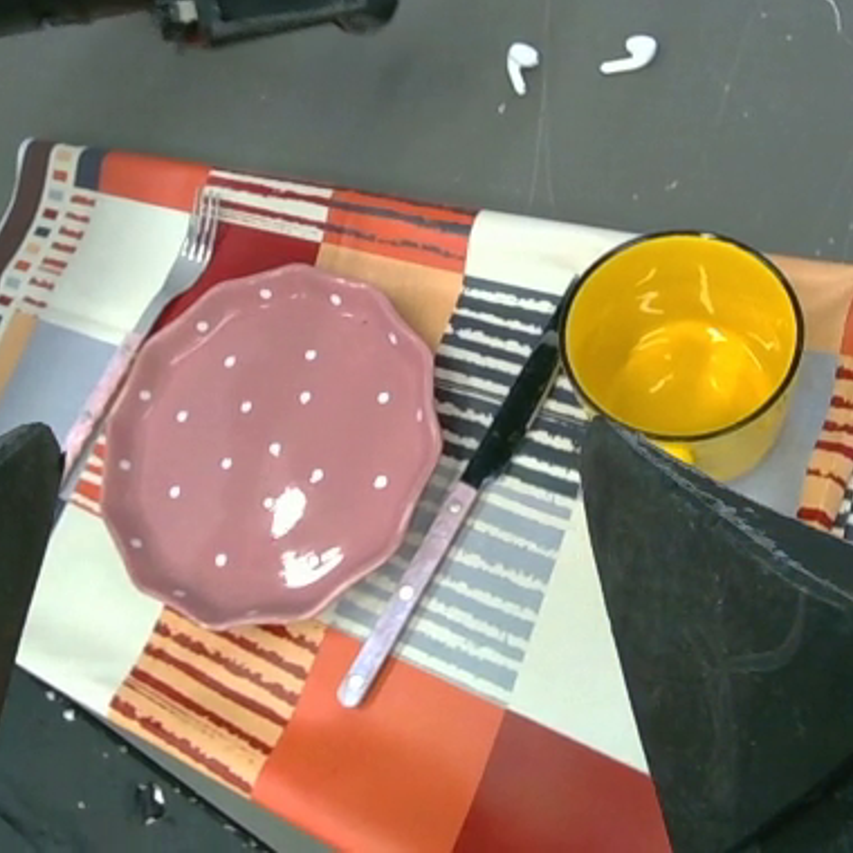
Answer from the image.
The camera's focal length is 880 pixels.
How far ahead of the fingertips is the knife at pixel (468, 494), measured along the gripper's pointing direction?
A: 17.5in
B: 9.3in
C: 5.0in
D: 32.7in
C
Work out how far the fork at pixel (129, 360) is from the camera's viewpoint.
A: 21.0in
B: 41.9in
A
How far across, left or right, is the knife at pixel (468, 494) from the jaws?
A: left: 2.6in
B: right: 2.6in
B
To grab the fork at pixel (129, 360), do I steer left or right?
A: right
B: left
B
